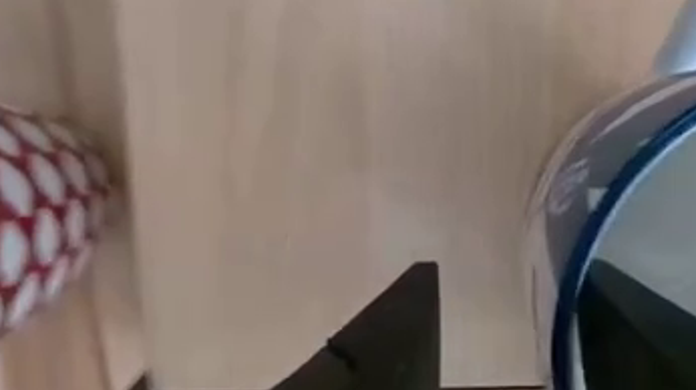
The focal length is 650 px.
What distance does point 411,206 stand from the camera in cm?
20.3

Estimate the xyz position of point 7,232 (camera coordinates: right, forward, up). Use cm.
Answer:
(-8.7, 18.4, -1.0)

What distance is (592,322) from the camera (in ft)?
0.288

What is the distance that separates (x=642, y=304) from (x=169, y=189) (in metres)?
0.161

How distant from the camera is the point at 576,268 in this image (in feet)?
0.294

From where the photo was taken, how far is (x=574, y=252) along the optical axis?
8.9 centimetres

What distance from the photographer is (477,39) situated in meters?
0.191

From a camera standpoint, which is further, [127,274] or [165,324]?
[127,274]

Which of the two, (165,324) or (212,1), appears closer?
(212,1)

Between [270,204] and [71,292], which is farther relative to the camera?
[71,292]

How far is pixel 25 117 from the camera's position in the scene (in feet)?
0.733

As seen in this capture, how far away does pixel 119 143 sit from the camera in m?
0.257

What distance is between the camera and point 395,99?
197mm

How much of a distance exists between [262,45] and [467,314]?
105 millimetres

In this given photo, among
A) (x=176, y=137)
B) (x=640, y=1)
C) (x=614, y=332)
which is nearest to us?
(x=614, y=332)

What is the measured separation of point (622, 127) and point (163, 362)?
17.3 centimetres

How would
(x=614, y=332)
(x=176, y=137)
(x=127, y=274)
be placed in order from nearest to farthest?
(x=614, y=332) → (x=176, y=137) → (x=127, y=274)

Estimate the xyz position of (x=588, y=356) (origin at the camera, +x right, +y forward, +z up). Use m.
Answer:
(0.034, 0.090, -0.023)

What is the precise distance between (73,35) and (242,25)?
0.087 meters

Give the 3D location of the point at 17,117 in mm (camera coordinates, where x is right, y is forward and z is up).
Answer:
(-101, 217, 24)

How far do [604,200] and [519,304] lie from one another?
0.124 m

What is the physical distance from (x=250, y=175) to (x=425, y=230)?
56 millimetres

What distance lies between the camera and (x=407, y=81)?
0.643 feet
